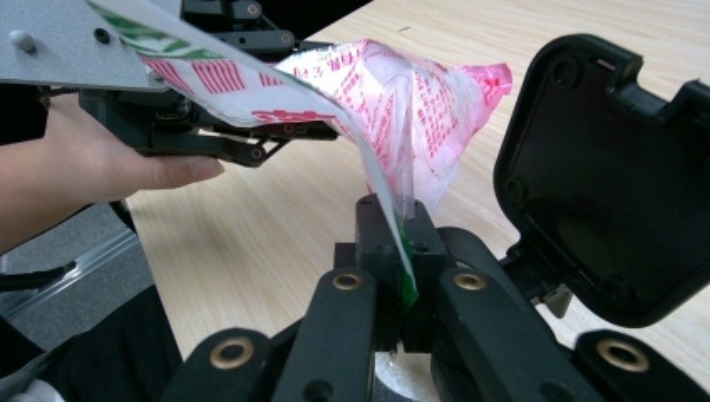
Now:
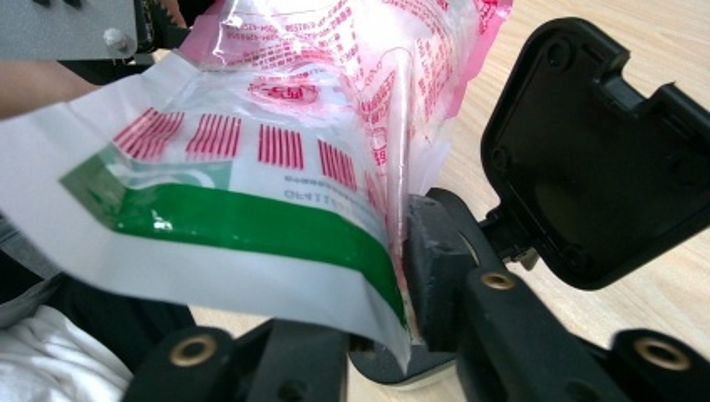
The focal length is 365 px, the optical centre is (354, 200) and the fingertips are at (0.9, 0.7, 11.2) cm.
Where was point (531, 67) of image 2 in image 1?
[538, 90]
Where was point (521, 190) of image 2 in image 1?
[542, 221]
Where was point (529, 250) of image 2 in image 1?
[560, 287]
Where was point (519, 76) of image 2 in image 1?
[527, 99]
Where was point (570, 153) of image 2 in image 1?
[592, 172]
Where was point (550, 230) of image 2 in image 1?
[580, 263]
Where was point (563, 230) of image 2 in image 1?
[596, 262]
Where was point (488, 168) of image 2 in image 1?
[503, 201]
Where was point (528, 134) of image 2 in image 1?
[543, 160]
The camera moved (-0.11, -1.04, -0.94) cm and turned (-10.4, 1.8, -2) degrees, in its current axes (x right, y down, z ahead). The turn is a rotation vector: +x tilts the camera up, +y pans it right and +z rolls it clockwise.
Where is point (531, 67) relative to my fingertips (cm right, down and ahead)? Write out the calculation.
In image 1: (538, 90)
Lens distortion: small
Without the rotation = (538, 90) rotated by (10.4, -1.8, 2) degrees = (542, 22)
Shift in y = 22 - 67 = -45 px
Pixels from centre = 22 - 200 = -178 px
Depth = (focal length * move down - pixels from centre * move ahead) / shift = (365 * (-1.04) - (-178) * (-0.94)) / (-45) = (-379.6 - 167.32) / (-45) = -546.92 / (-45) = 12.2 cm
Right of the camera = (x - centre x) * depth / focal length = (531 - 354) * 12.2 / 365 = 5.9 cm
Down from the camera = (y - centre y) * depth / focal length = (67 - 200) * 12.2 / 365 = -4.4 cm
Offset = (right, down, depth) - fingertips = (5.9, -4.4, 12.2) - (0.9, 0.7, 11.2) = (5.0, -5.1, 1.0) cm
Is that point where the fingertips would close? no
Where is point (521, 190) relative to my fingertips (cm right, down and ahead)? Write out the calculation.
In image 1: (542, 221)
Lens distortion: small
Without the rotation = (542, 221) rotated by (10.4, -1.8, 2) degrees = (529, 161)
Shift in y = 161 - 190 = -29 px
Pixels from centre = 161 - 200 = -39 px
Depth = (focal length * move down - pixels from centre * move ahead) / shift = (365 * (-1.04) - (-39) * (-0.94)) / (-29) = (-379.6 - 36.66) / (-29) = -416.26 / (-29) = 14.4 cm
Right of the camera = (x - centre x) * depth / focal length = (521 - 354) * 14.4 / 365 = 6.6 cm
Down from the camera = (y - centre y) * depth / focal length = (190 - 200) * 14.4 / 365 = -0.4 cm
Offset = (right, down, depth) - fingertips = (6.6, -0.4, 14.4) - (0.9, 0.7, 11.2) = (5.7, -1.1, 3.2) cm
Is that point where the fingertips would close? no
